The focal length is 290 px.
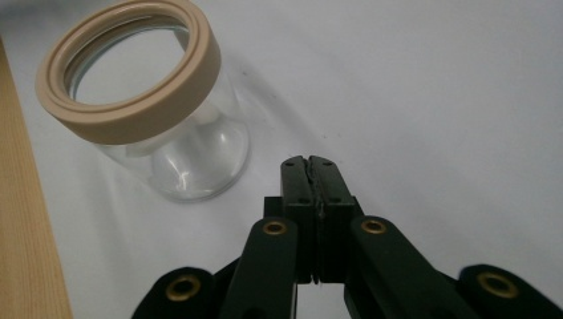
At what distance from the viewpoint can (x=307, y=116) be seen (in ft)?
0.694

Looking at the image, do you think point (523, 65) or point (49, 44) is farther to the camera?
point (49, 44)

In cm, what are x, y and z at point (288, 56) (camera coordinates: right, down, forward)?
(0.6, -8.6, 24.1)

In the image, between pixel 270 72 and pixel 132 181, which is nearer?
pixel 132 181

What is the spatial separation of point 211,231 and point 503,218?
17.2 cm

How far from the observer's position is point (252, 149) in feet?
0.668

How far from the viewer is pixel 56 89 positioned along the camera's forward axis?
12.4 centimetres

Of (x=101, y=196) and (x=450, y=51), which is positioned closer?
(x=101, y=196)

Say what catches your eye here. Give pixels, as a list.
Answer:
- jar (185, 160)

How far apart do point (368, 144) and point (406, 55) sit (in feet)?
0.291

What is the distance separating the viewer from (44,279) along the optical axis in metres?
0.189

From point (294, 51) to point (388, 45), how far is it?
77 millimetres

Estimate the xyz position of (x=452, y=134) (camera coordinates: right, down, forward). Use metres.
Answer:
(0.115, -0.016, 0.192)

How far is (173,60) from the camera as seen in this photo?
0.256 m

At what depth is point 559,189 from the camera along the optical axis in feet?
0.554

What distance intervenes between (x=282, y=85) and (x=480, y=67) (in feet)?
0.490

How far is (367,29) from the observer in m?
0.245

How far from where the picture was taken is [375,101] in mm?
211
